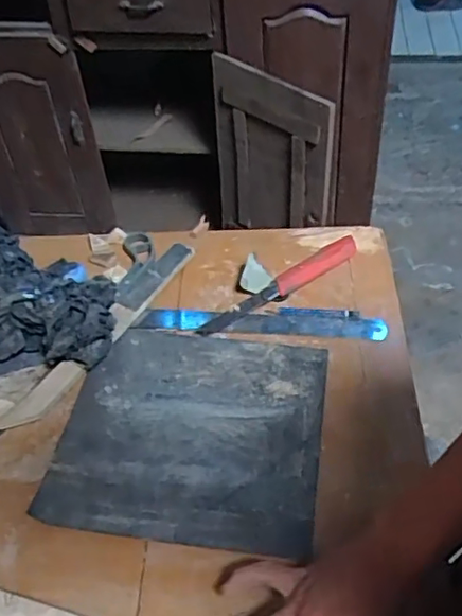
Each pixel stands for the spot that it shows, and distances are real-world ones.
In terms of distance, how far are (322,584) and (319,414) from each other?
0.616ft

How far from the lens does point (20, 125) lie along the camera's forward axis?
1.431m

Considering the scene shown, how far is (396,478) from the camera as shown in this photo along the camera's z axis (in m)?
0.541

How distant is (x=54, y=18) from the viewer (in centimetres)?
123.4

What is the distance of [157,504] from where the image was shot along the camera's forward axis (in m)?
0.540

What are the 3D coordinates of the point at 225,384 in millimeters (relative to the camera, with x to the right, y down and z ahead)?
(-5, 77, 626)

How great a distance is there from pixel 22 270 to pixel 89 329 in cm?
13.6

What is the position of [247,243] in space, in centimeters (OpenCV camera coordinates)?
(2.1, -7.9, 76.7)

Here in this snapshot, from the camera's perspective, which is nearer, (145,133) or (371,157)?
(371,157)

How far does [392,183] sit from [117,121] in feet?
3.243

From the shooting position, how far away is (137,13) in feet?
3.945

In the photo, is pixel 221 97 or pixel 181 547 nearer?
pixel 181 547

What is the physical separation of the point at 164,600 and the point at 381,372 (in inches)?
11.82

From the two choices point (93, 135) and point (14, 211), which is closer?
point (93, 135)

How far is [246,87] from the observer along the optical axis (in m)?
1.220

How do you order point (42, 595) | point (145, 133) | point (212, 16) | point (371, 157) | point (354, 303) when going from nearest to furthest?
point (42, 595) < point (354, 303) < point (212, 16) < point (371, 157) < point (145, 133)

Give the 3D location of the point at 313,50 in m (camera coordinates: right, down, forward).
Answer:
(0.164, -0.509, 1.242)

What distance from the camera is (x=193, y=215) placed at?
1824 millimetres

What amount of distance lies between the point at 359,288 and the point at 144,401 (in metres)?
0.278

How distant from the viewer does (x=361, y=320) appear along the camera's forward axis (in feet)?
2.200

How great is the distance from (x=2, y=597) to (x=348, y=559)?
10.50 inches

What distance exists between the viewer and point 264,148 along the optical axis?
4.144 feet

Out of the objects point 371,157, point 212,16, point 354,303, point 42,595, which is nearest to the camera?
point 42,595
